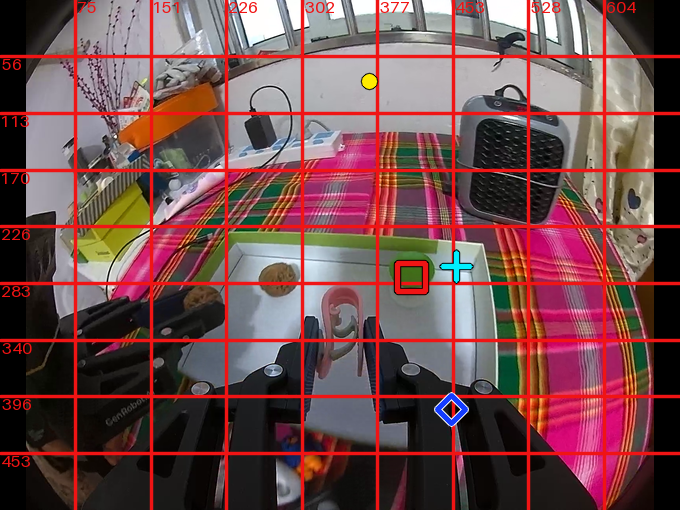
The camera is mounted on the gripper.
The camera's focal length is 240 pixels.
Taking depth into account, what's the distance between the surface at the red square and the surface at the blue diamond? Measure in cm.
10.8 centimeters.

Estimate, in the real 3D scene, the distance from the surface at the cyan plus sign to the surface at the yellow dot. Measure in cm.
43.3 centimeters.

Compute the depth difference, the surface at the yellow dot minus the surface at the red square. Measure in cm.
22.9 centimeters.

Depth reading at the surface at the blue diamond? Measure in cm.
6.2 centimeters.

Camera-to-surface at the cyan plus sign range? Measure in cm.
18.5 centimeters.

